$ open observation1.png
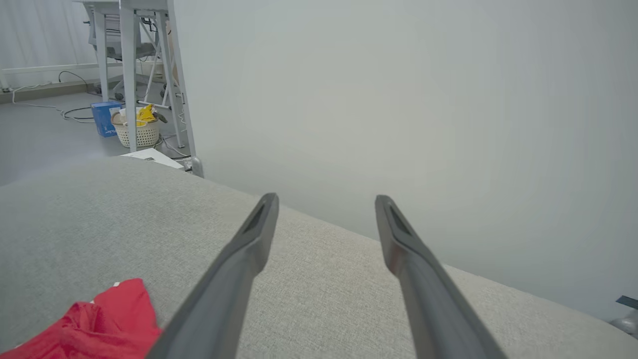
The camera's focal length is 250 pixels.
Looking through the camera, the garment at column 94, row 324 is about 0.205 m away.
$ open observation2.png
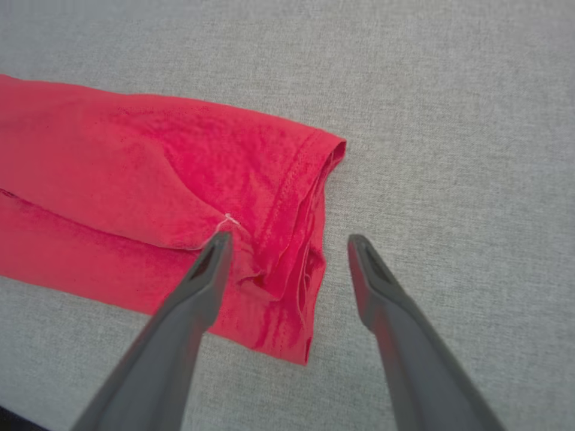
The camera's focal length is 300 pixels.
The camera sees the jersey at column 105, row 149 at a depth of 0.179 m.
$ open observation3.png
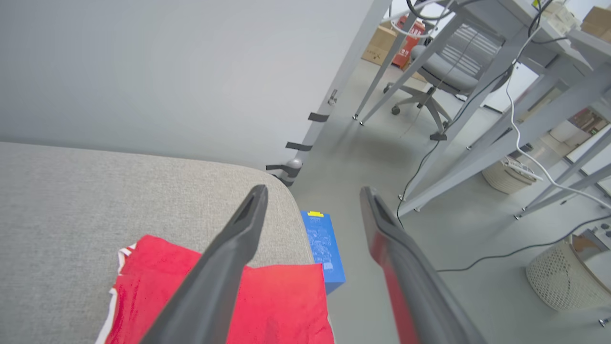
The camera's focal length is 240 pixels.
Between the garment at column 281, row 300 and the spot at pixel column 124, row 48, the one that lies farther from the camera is the spot at pixel column 124, row 48.
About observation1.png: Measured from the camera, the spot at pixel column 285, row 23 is 0.515 m away.
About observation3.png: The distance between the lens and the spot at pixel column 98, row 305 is 0.197 m.
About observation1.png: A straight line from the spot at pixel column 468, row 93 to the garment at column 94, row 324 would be 0.571 m long.
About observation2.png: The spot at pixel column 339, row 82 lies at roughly 0.194 m from the camera.
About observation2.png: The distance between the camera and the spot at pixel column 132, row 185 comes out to 0.173 m.
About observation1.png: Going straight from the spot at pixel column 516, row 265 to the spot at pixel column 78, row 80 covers 3.745 m.
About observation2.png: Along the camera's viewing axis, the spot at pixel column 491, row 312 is 0.147 m out.
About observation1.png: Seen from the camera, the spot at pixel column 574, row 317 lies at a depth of 0.313 m.
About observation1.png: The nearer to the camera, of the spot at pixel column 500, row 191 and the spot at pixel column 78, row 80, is the spot at pixel column 500, row 191.
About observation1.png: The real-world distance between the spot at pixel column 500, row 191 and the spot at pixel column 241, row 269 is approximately 0.527 m.
